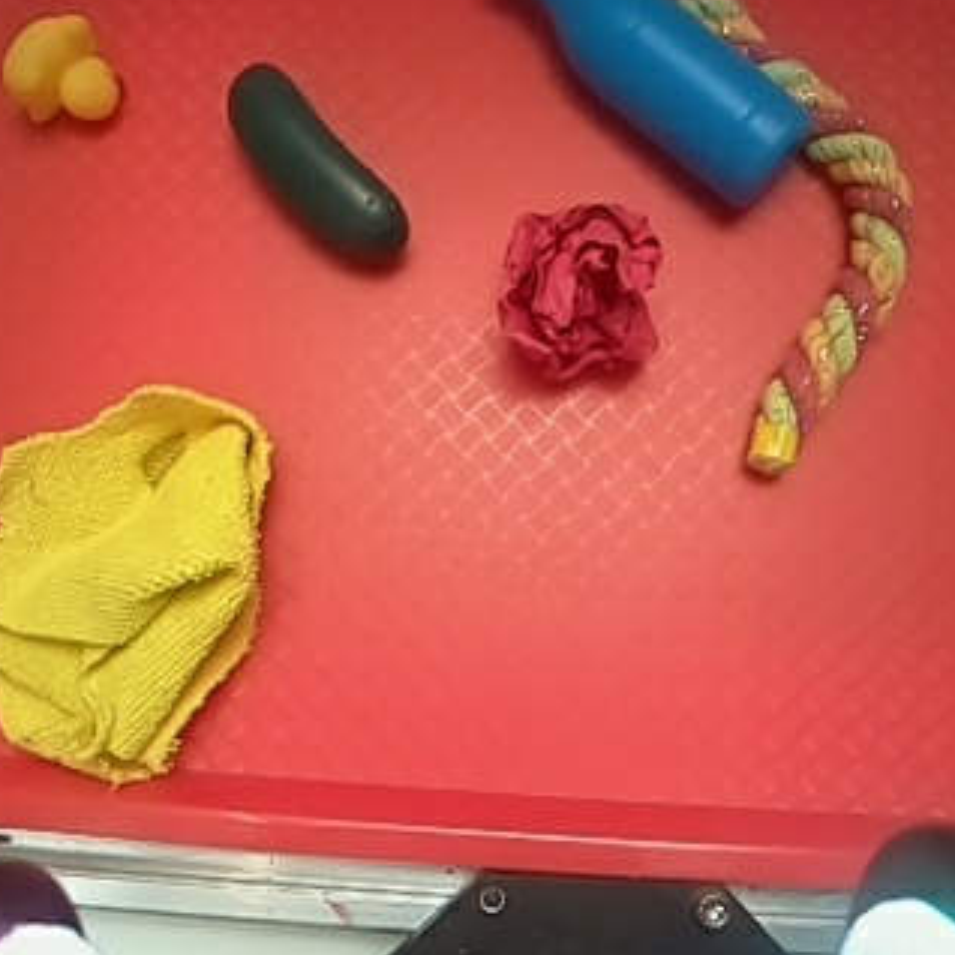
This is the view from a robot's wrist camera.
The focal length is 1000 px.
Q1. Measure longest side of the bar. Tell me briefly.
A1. 7.3 centimeters end to end.

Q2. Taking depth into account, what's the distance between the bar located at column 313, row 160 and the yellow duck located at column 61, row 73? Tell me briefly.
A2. Roughly 8.6 centimeters in a straight line.

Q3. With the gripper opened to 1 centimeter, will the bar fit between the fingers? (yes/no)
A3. no

